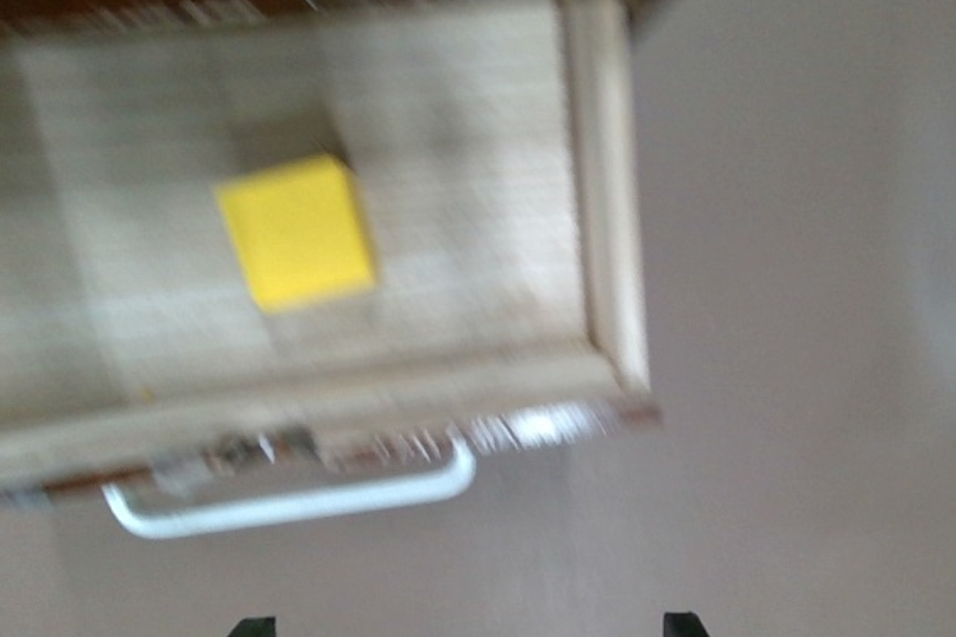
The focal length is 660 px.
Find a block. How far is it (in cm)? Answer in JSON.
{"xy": [298, 232], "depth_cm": 26.0}
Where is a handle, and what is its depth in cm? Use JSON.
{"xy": [293, 506], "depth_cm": 30.7}
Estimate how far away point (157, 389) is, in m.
0.31
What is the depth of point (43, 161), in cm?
28.6
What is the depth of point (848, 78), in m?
0.44
